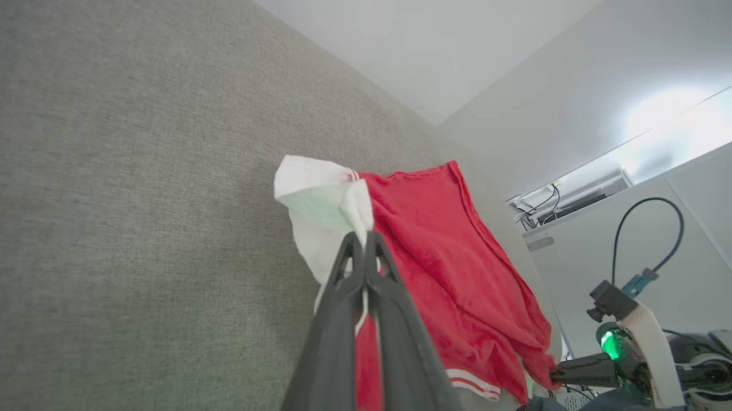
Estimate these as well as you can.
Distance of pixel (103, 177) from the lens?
Approx. 13.6cm.
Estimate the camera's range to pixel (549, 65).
Approx. 75.2cm.
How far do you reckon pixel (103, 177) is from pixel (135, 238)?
Approx. 3.5cm.
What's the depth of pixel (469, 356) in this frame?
Approx. 25.7cm.
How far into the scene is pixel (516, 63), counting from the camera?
Approx. 70.5cm.
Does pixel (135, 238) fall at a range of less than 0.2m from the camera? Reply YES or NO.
YES.
